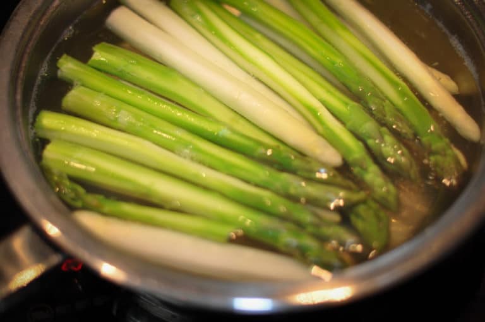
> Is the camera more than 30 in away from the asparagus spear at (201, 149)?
nope
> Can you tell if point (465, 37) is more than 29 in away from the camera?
nope
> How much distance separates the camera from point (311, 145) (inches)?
14.1 in
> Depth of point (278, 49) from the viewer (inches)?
15.6 in
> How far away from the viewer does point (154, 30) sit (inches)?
15.6 in
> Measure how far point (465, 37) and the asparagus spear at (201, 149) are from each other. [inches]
6.4 in
